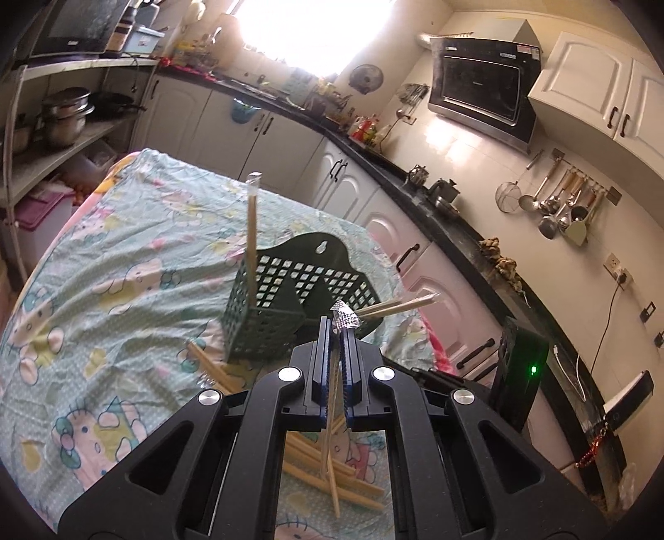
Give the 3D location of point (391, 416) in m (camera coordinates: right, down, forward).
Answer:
(0.017, 0.042, 0.060)

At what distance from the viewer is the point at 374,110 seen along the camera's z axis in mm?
1981

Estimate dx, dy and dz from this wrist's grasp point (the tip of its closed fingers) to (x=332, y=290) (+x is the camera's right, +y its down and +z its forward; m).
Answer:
(0.002, 0.000, 0.224)

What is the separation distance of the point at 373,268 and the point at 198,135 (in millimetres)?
1401

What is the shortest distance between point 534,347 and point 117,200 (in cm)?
59.3

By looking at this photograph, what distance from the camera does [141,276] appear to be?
0.274 metres

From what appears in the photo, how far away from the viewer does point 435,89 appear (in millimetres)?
1368

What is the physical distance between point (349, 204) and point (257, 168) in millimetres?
804

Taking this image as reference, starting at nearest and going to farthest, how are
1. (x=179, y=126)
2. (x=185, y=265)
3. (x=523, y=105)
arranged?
(x=185, y=265), (x=523, y=105), (x=179, y=126)

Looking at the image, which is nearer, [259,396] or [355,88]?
[259,396]

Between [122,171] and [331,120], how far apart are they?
5.438 feet

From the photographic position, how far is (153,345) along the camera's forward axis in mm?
227

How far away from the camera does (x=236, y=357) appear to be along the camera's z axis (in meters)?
0.276

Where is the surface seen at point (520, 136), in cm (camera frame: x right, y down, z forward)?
(93.0, -63.4, 88.0)

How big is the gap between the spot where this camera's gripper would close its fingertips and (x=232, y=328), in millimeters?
174

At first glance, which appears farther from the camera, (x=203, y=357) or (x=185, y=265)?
(x=185, y=265)

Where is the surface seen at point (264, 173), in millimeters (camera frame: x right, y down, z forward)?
(-454, -631, 1638)

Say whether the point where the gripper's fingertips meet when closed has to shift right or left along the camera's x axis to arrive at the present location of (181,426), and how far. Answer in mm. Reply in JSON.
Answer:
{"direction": "left", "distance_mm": 36}

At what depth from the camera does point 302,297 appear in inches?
13.24

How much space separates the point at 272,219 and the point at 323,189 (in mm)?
930

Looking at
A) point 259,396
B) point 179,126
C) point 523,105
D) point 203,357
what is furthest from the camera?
point 179,126

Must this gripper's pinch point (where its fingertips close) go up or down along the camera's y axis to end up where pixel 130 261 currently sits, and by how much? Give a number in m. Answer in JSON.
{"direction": "up", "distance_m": 0.040}

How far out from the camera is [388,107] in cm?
194.9

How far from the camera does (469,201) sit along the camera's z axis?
1.218 metres

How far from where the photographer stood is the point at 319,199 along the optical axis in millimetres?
1444

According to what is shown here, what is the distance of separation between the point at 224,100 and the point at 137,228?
1318 mm
